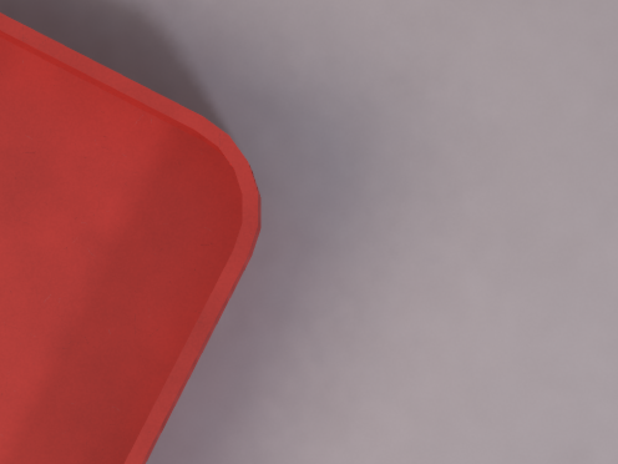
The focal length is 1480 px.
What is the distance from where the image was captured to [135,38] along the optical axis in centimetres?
50.8

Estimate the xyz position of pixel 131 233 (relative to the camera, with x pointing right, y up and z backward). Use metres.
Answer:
(-0.061, -0.001, -0.504)

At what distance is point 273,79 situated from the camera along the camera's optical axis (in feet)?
1.67

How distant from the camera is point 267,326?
0.51 m

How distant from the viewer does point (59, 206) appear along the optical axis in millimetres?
503

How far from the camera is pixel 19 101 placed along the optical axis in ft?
1.65

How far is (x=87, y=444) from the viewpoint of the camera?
50.2cm

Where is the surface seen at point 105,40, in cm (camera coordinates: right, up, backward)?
(-7.0, 6.6, -50.7)

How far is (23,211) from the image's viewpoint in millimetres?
503

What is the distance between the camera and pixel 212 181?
50.4 centimetres

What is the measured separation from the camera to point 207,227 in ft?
1.65

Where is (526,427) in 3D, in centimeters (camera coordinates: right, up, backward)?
(7.4, -6.7, -50.8)
